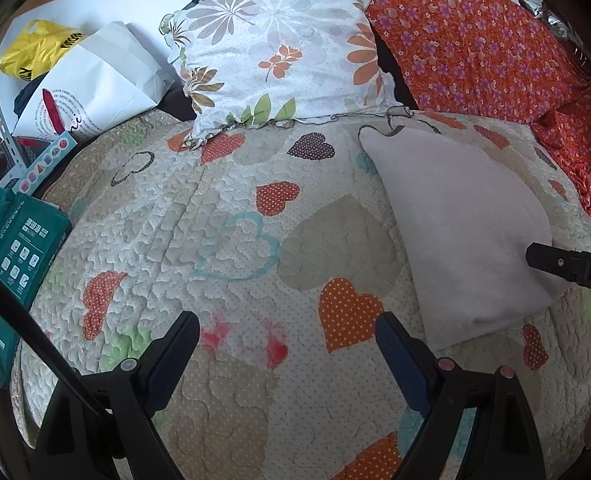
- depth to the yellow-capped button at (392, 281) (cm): Not visible
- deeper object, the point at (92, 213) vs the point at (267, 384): point at (92, 213)
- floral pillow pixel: (279, 52)
